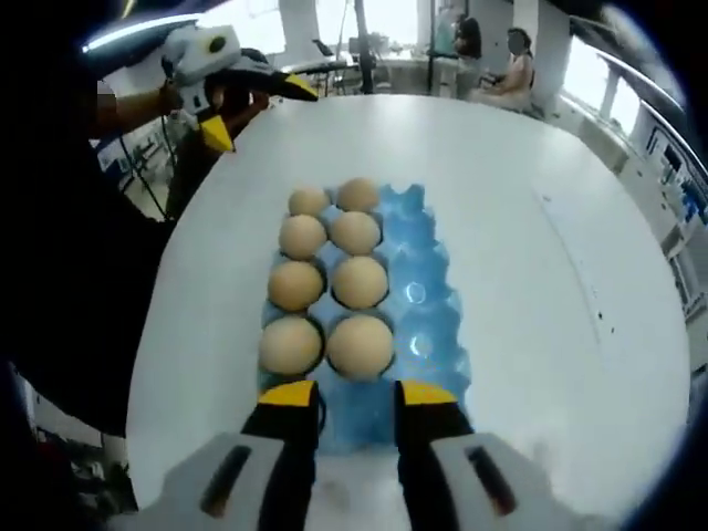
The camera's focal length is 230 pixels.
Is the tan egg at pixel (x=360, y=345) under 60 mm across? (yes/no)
yes
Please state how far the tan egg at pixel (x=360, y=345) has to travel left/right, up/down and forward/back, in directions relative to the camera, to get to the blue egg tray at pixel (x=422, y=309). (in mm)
right 46 mm / up 15 mm / forward 37 mm
